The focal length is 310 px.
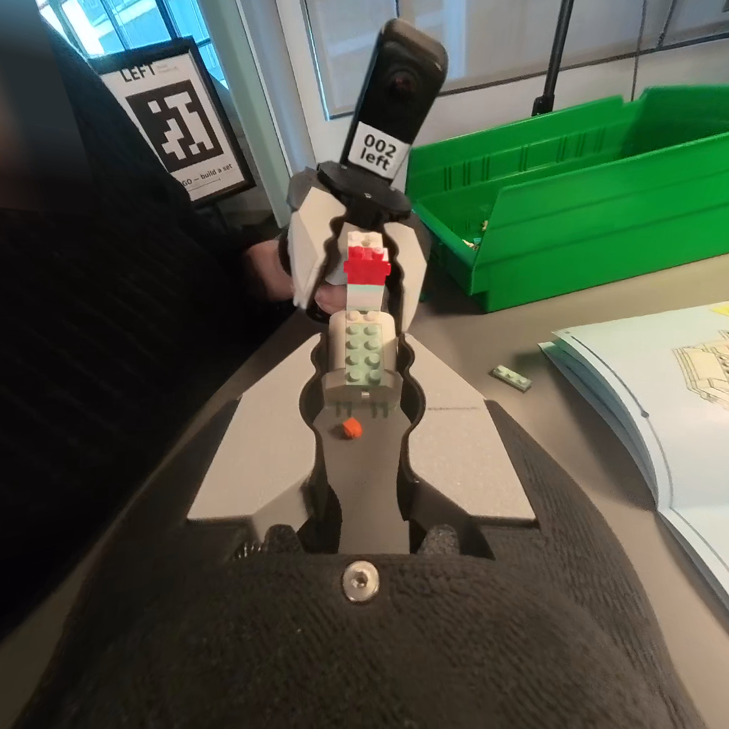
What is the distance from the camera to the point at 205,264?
27.5 cm

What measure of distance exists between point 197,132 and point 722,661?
109.4 centimetres

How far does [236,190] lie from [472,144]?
0.75m

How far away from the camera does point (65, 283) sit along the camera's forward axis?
184 mm

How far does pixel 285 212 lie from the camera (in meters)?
3.12

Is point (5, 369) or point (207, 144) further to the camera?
point (207, 144)

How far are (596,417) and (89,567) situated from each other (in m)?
0.30

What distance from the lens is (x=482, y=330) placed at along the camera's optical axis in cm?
25.7

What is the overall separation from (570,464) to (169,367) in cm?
26.5

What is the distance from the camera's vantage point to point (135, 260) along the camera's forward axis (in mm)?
223

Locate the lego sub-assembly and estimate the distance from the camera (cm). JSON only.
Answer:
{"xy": [364, 347], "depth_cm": 13.2}

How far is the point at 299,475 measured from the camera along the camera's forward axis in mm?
72

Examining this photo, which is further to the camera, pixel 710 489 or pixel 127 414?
pixel 127 414

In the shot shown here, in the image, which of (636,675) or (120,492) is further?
(120,492)

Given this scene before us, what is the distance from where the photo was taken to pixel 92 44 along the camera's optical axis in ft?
9.21

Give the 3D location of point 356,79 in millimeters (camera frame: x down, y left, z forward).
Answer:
(-2249, 60, 2459)

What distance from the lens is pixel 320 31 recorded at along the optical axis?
2350 millimetres

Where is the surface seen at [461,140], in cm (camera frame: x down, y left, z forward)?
(-25.2, -10.9, 34.9)
